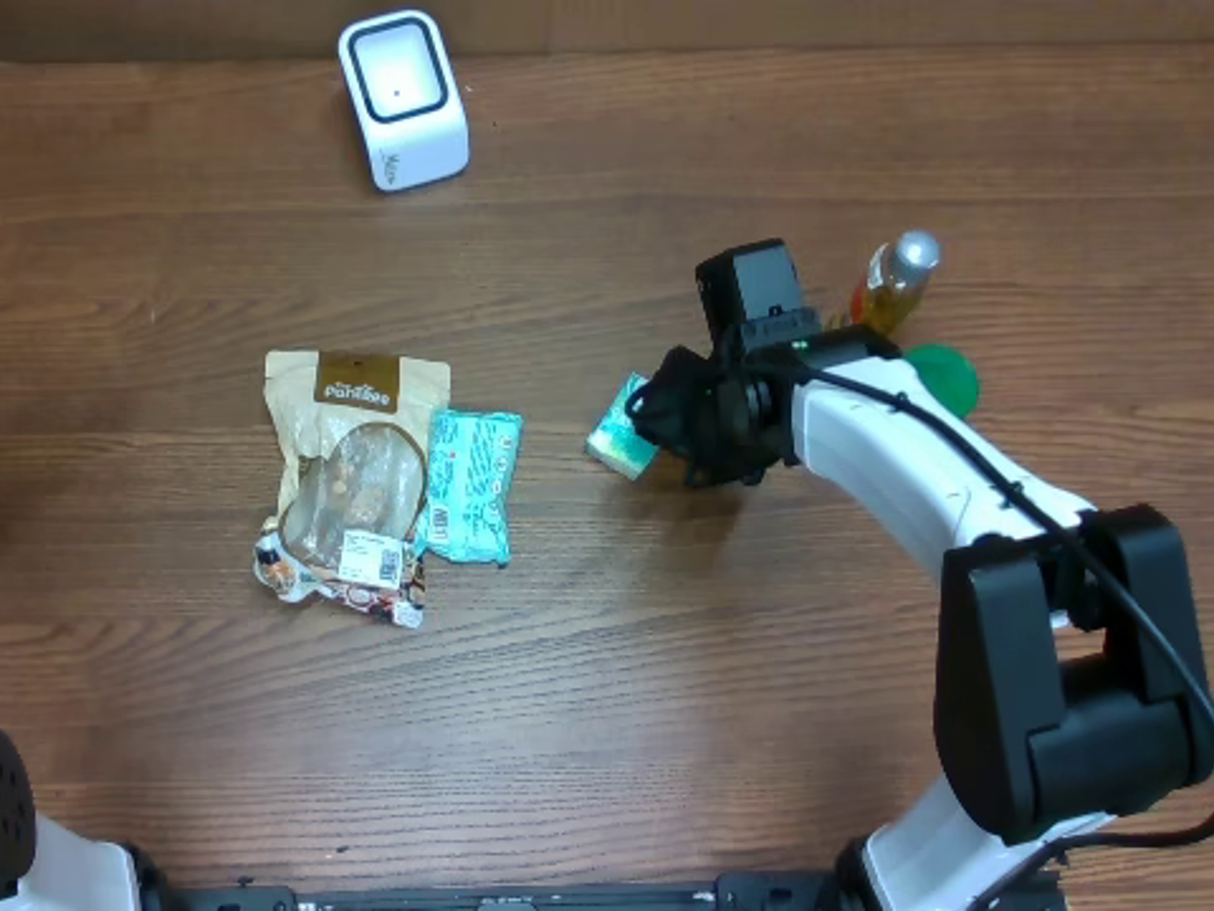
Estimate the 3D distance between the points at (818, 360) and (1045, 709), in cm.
24.2
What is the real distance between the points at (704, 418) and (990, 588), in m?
0.34
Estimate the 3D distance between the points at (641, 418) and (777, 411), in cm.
17.2
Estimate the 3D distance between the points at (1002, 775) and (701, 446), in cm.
37.7
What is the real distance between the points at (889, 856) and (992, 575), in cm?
27.1
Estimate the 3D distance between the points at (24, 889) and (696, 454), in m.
0.52
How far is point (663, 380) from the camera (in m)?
0.83
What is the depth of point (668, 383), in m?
0.83
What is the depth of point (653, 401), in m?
0.82
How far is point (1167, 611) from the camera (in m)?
0.46
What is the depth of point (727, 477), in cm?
85.0
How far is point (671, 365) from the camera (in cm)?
82.8
